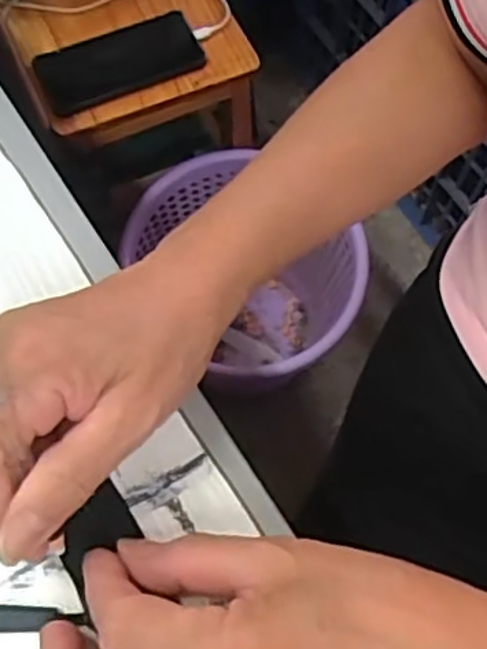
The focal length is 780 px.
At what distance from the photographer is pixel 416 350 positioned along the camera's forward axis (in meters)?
0.503

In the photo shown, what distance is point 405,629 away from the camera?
260 millimetres

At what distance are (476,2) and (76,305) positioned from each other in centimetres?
19.9

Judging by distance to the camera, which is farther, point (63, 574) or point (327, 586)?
point (63, 574)

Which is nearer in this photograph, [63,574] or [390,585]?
[390,585]

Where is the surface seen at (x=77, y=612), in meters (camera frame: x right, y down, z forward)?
(-0.062, 0.106, 0.309)

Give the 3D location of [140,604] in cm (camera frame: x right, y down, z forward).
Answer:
(-3.3, 9.0, 26.7)

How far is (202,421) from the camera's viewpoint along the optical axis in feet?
1.129

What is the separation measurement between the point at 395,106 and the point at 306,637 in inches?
9.10

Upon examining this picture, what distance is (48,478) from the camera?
27.6 cm

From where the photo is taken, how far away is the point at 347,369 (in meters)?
1.088

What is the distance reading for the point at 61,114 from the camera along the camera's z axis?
76.5cm

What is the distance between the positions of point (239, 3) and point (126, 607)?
1.058m

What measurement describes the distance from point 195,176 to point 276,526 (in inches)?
25.58

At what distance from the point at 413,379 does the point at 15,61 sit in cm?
45.5

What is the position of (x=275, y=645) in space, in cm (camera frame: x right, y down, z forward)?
(1.0, 9.4, 24.4)

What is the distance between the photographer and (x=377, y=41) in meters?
0.382

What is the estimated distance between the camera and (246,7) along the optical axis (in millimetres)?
1154

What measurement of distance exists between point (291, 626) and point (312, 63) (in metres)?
1.082

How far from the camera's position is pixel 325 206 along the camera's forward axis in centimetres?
35.4
